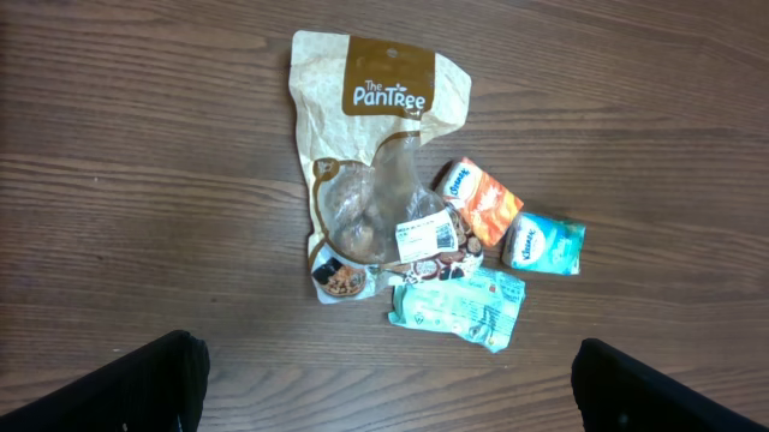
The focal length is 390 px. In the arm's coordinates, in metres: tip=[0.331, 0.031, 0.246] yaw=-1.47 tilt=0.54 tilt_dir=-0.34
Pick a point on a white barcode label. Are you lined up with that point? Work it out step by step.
White barcode label: pixel (425, 235)
Where the gripper would land: (313, 265)
Offset right in the picture: about 0.085 m
Offset up in the picture: about 0.026 m
Picture right, in the arm's axes = (cos(yaw), sin(yaw)) = (cos(-1.47), sin(-1.47)) = (0.101, -0.995)
Picture up, in the arm's axes = (-sin(yaw), cos(yaw)) = (0.995, 0.101)
Move = offset right * picture right + offset up * picture up = 0.085 * (0.101, -0.995) + 0.026 * (0.995, 0.101) = (0.034, -0.082) m
Target = tip + move = (0.331, 0.031) + (0.034, -0.082) = (0.365, -0.051) m
Distance to move = sqrt(0.034^2 + (-0.082)^2) = 0.089 m
Lined up (within 0.02 m)? 0.089 >= 0.02, so no
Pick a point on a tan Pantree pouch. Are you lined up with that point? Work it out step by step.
Tan Pantree pouch: pixel (380, 91)
Where the gripper would land: (313, 265)
Offset right in the picture: about 0.043 m
Offset up in the picture: about 0.131 m
Picture right, in the arm's axes = (cos(yaw), sin(yaw)) = (cos(-1.47), sin(-1.47)) = (0.101, -0.995)
Picture up, in the arm's axes = (-sin(yaw), cos(yaw)) = (0.995, 0.101)
Move = offset right * picture right + offset up * picture up = 0.043 * (0.101, -0.995) + 0.131 * (0.995, 0.101) = (0.135, -0.030) m
Target = tip + move = (0.331, 0.031) + (0.135, -0.030) = (0.466, 0.001) m
Distance to move = sqrt(0.135^2 + (-0.030)^2) = 0.138 m
Lined up (within 0.02 m)? 0.138 >= 0.02, so no
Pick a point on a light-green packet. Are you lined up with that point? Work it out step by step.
Light-green packet: pixel (469, 306)
Where the gripper would land: (313, 265)
Offset right in the picture: about 0.136 m
Offset up in the picture: about -0.038 m
Picture right, in the arm's axes = (cos(yaw), sin(yaw)) = (cos(-1.47), sin(-1.47)) = (0.101, -0.995)
Picture up, in the arm's axes = (-sin(yaw), cos(yaw)) = (0.995, 0.101)
Move = offset right * picture right + offset up * picture up = 0.136 * (0.101, -0.995) + (-0.038) * (0.995, 0.101) = (-0.024, -0.139) m
Target = tip + move = (0.331, 0.031) + (-0.024, -0.139) = (0.307, -0.108) m
Distance to move = sqrt((-0.024)^2 + (-0.139)^2) = 0.141 m
Lined up (within 0.02 m)? 0.141 >= 0.02, so no
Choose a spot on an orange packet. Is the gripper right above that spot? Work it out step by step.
Orange packet: pixel (487, 204)
Where the gripper would land: (313, 265)
Offset right in the picture: about 0.153 m
Offset up in the picture: about 0.053 m
Picture right, in the arm's axes = (cos(yaw), sin(yaw)) = (cos(-1.47), sin(-1.47)) = (0.101, -0.995)
Picture up, in the arm's axes = (-sin(yaw), cos(yaw)) = (0.995, 0.101)
Move = offset right * picture right + offset up * picture up = 0.153 * (0.101, -0.995) + 0.053 * (0.995, 0.101) = (0.068, -0.147) m
Target = tip + move = (0.331, 0.031) + (0.068, -0.147) = (0.399, -0.116) m
Distance to move = sqrt(0.068^2 + (-0.147)^2) = 0.162 m
Lined up (within 0.02 m)? 0.162 >= 0.02, so no
